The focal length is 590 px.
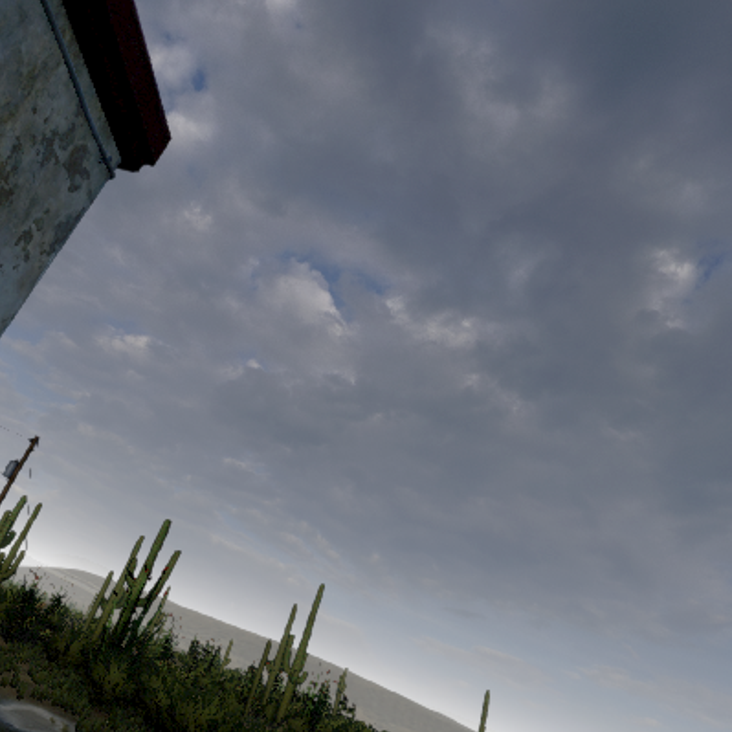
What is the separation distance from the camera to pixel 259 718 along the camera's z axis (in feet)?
131

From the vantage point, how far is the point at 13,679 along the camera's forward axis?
1668cm

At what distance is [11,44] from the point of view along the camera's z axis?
159 cm

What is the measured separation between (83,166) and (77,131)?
0.13m

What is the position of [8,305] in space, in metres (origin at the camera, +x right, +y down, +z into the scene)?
(-1.24, -0.21, 1.88)

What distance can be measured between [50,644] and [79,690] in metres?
6.08

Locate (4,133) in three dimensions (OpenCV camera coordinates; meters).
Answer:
(-1.11, -0.72, 1.65)

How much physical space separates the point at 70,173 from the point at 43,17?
504mm

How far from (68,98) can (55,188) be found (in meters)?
0.31

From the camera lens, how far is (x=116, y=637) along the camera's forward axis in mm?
26020

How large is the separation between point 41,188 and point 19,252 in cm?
23

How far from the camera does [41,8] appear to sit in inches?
65.5

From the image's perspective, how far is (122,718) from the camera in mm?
18166

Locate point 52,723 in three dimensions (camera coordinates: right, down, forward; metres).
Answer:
(-8.16, 9.21, 14.25)

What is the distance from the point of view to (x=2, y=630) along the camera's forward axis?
2431 centimetres

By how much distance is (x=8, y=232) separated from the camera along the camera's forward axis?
5.84 feet

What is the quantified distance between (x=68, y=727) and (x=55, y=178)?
17.7 metres

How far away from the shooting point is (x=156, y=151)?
241cm
